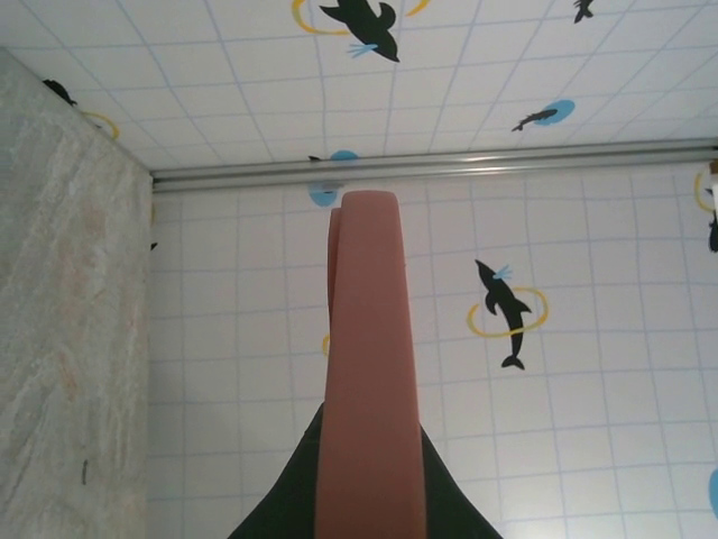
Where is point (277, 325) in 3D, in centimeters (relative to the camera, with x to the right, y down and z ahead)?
(-13.1, 8.7, 72.0)

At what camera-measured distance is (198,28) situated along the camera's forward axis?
0.418 metres

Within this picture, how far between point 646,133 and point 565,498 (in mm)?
597

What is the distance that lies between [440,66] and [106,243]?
0.456 metres

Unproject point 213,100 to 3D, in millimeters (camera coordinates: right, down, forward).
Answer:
(-177, -210, 539)

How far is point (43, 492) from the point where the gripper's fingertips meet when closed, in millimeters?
472

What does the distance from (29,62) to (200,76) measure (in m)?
0.165

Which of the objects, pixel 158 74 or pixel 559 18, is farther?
pixel 158 74

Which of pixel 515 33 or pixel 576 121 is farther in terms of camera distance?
pixel 576 121

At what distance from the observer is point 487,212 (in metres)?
0.747

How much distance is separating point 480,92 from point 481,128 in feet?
0.331

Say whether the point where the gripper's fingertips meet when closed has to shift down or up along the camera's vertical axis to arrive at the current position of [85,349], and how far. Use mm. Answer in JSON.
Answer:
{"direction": "down", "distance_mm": 55}

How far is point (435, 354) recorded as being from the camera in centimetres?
71.5

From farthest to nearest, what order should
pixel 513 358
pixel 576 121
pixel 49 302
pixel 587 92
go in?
pixel 513 358 > pixel 576 121 > pixel 587 92 > pixel 49 302

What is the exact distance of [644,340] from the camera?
2.356 ft

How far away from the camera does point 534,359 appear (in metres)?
0.714

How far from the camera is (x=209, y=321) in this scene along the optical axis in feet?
2.360

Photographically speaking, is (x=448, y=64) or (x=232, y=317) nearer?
(x=448, y=64)

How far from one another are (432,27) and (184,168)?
468 mm

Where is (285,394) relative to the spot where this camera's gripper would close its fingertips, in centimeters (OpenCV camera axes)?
(-11.7, 16.4, 60.8)

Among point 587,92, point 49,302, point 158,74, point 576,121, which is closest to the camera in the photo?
point 49,302

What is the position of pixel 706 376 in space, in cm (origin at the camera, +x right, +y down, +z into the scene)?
(56.9, 17.1, 71.0)

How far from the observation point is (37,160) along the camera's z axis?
1.414 ft

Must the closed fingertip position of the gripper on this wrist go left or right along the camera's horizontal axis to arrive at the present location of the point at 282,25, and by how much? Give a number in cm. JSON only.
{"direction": "left", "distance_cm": 7.5}

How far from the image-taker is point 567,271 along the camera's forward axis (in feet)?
2.407

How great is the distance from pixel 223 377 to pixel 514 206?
56.1 cm

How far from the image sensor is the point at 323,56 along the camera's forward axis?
18.63 inches
